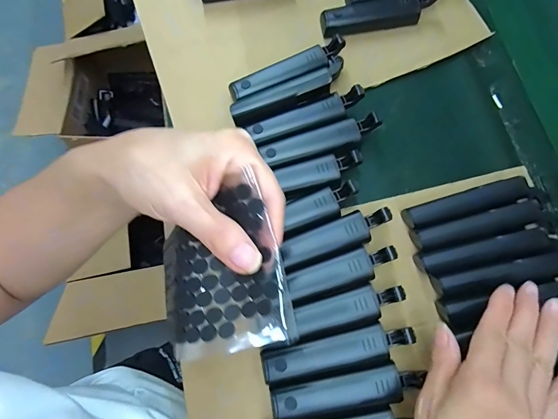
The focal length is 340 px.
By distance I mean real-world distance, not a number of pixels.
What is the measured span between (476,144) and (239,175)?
11.34 inches

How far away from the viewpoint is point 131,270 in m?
0.743

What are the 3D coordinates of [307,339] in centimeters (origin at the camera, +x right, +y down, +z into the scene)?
(2.6, 11.8, 31.1)

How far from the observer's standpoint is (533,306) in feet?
0.819

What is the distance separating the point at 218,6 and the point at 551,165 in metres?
0.431

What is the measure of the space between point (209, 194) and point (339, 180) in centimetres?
17.5

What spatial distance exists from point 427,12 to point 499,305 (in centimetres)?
34.2

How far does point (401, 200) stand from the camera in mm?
354

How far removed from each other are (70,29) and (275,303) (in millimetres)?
1192

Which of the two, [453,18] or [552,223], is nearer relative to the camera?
[552,223]

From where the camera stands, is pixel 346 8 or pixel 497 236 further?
pixel 346 8

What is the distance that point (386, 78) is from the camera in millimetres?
394

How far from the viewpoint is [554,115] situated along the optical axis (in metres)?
0.363

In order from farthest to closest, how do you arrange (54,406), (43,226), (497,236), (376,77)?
(376,77)
(497,236)
(43,226)
(54,406)

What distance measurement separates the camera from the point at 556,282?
0.289 meters

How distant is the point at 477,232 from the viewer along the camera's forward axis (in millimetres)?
311

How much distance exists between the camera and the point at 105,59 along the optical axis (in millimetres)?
843

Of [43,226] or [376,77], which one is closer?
[43,226]

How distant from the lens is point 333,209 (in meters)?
0.343

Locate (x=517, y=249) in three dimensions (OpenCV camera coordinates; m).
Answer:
(0.216, 0.036, 0.299)

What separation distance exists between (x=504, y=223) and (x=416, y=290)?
0.338 feet

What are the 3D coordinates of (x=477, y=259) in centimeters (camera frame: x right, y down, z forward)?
(18.2, 4.5, 30.6)

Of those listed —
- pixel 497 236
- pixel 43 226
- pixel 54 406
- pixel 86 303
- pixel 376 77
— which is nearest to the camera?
pixel 54 406
